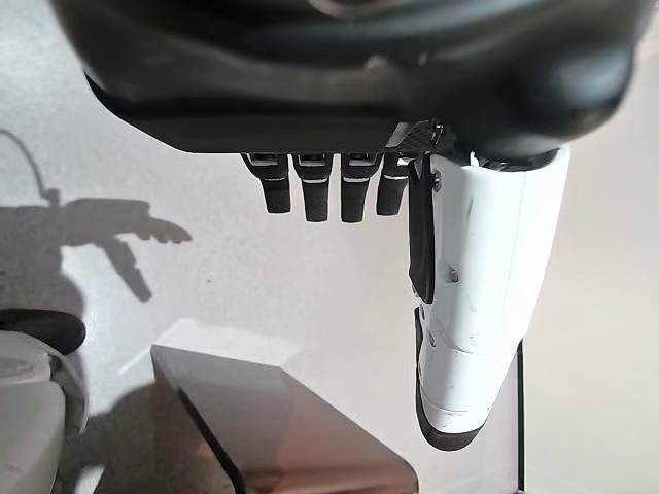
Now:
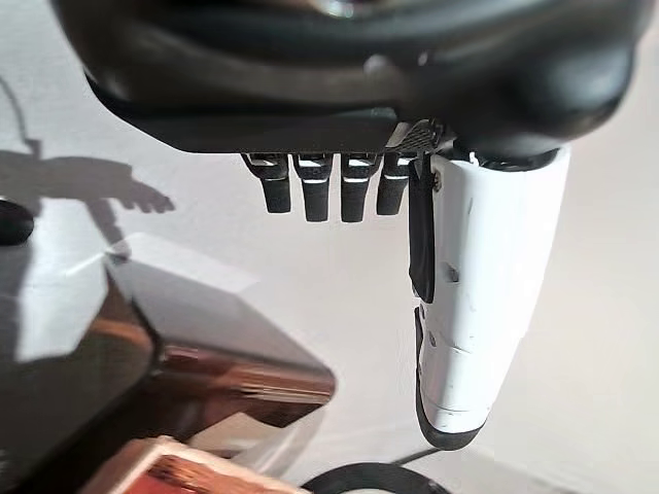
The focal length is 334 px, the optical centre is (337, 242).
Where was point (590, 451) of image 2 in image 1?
out of view
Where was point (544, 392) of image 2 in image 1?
[606, 431]
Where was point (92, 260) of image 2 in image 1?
[141, 356]
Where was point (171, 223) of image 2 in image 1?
[213, 305]
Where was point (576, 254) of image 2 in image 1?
[614, 278]
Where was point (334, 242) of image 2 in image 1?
[369, 296]
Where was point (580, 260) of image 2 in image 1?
[620, 284]
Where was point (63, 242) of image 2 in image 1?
[112, 342]
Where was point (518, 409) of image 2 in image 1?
[580, 452]
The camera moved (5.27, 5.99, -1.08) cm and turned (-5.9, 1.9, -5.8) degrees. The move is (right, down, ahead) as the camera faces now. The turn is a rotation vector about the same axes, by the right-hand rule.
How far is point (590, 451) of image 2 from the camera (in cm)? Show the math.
Same point in image 1: out of view, so can't triangulate
Estimated depth ≈ 128.6 cm
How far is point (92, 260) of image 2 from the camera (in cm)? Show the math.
Same point in image 1: (141, 356)
Lens distortion: small
Corrected for the turn = (141, 356) rotated by (5.9, -1.9, 5.8) degrees = (122, 300)
Shift in y = 300 - 260 = 40 px
Pixels from centre = 300 - 242 = 58 px
Depth = (focal length * move down - pixels from centre * move ahead) / shift = (334 * 5.99 - 58 * (-1.08)) / 40 = (2000.66 - (-62.64)) / 40 = 2063.3 / 40 = 51.6 cm
